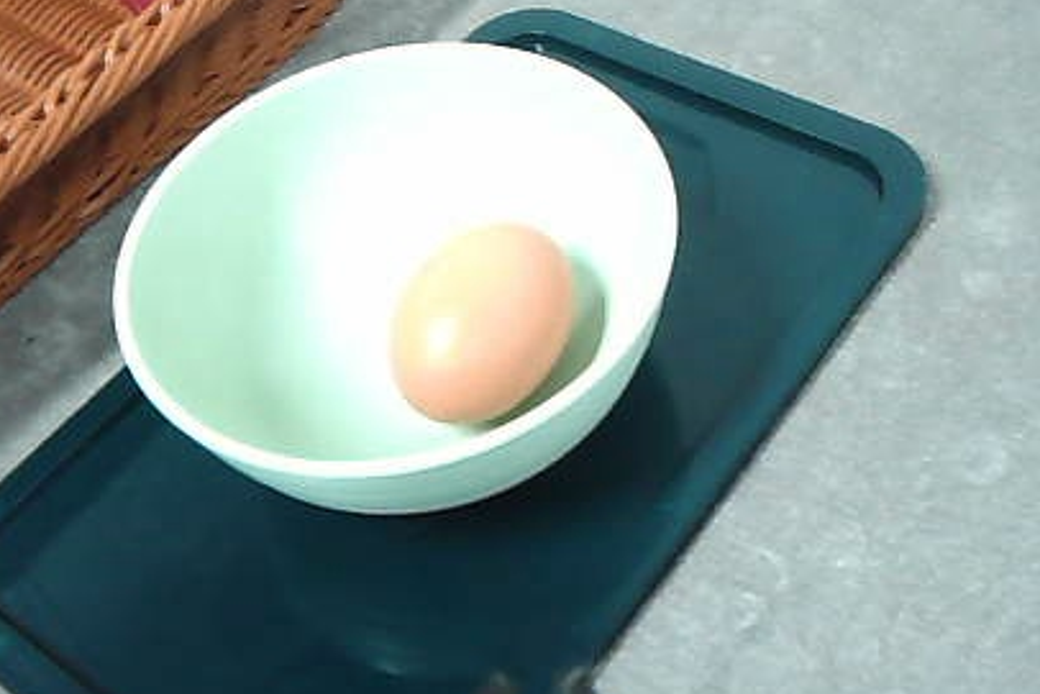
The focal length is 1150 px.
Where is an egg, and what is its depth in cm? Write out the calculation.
Position in the image: (480, 321)
Edges: (434, 418), (529, 228)
Apparent span = √((529 - 434)² + (418 - 228)²) = 212 px
Physical span ≈ 5.3 cm
Distance = focal length × physical span / apparent span = 1150 × 5.3 / 212 = 28.8 cm
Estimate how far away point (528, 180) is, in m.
0.315
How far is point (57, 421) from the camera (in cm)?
33.6
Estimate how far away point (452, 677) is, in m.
0.274
